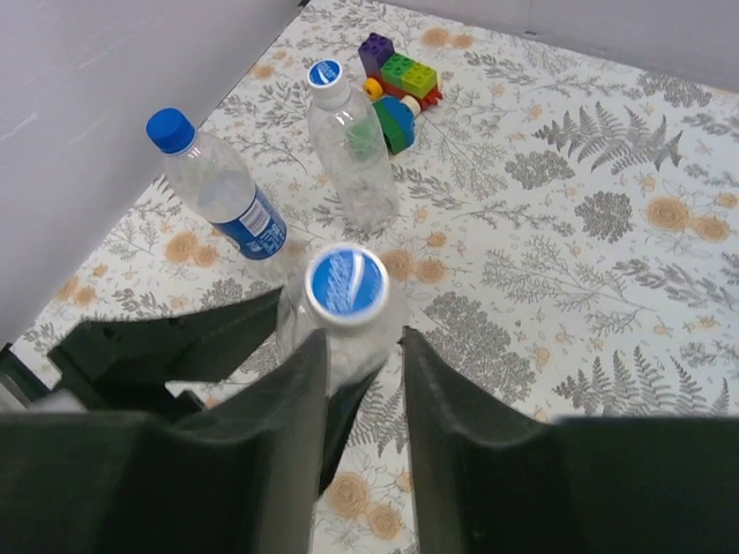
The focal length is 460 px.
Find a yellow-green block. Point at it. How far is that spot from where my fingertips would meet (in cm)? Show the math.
Where the fingertips would meet: at (365, 340), depth ≈ 14.9 cm
Yellow-green block: at (419, 80), depth ≈ 54.7 cm
Forward = object depth - fingertip depth = 54.7 - 14.9 = 39.8 cm
Right of the fingertips ≈ 6.2 cm
Down from the fingertips ≈ -26.4 cm
Total distance = sqrt(forward^2 + right^2 + down^2) = sqrt(39.8^2 + 6.2^2 + (-26.4)^2) = 48.2 cm
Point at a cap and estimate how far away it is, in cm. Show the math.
Position in the image: (170, 129)
Opposite edges: (154, 114), (186, 147)
Size in the image = sqrt((186 - 154)^2 + (147 - 114)^2) = 46 px
True size ≈ 3.2 cm
Distance = focal length * true size / size in the image = 460 * 3.2 / 46 = 32.0 cm
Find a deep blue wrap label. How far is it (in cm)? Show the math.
Position in the image: (258, 231)
Opposite edges: (234, 246), (276, 211)
Size in the image = sqrt((276 - 234)^2 + (246 - 211)^2) = 55 px
True size ≈ 5.2 cm
Distance = focal length * true size / size in the image = 460 * 5.2 / 55 = 43.5 cm
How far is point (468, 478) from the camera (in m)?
0.05
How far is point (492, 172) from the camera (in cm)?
52.7
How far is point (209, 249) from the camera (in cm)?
56.8
